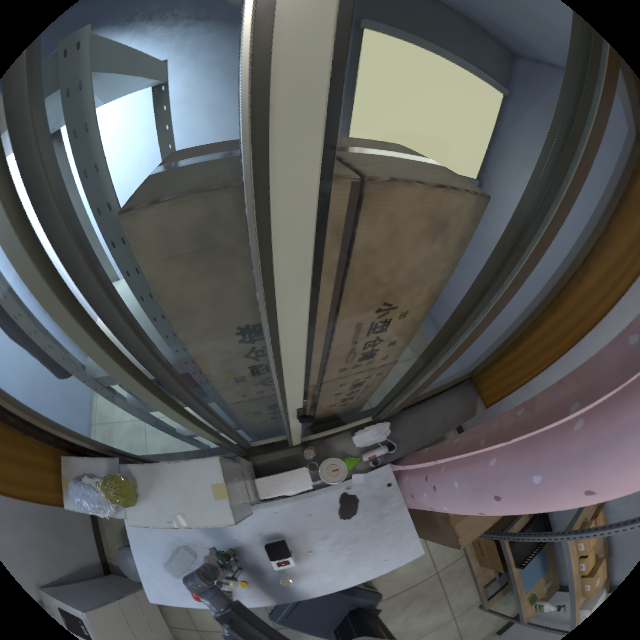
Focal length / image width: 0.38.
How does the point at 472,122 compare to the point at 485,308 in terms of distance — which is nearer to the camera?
the point at 485,308

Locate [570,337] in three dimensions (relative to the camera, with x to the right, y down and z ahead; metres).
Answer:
(0.942, 0.066, 0.553)

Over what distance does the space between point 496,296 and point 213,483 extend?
70.0 cm

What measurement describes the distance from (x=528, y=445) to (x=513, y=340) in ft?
2.384

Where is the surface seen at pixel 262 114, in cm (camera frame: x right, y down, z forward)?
(-2.9, -10.3, 8.7)

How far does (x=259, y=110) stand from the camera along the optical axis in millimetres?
85

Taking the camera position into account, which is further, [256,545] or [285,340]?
[256,545]

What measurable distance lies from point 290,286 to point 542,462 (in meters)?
0.454

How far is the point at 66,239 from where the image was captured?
104mm

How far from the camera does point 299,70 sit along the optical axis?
0.238 feet

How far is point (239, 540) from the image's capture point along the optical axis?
23.66 inches

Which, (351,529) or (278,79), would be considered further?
(351,529)

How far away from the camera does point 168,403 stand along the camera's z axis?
0.985 feet

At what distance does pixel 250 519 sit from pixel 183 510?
43.6 centimetres

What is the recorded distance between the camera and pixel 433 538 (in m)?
0.724

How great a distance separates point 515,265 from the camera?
0.293 meters

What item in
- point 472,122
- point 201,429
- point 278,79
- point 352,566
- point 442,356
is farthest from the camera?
point 472,122

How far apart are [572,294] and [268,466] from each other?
1.350 meters

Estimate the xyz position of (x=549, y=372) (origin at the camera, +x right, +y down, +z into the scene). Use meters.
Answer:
(1.223, 0.280, 0.850)

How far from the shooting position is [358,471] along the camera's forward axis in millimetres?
846

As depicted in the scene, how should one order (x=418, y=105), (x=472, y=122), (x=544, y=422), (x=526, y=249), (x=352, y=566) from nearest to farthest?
(x=544, y=422), (x=526, y=249), (x=352, y=566), (x=418, y=105), (x=472, y=122)

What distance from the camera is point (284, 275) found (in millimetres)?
182

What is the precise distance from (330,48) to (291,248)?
0.437 feet
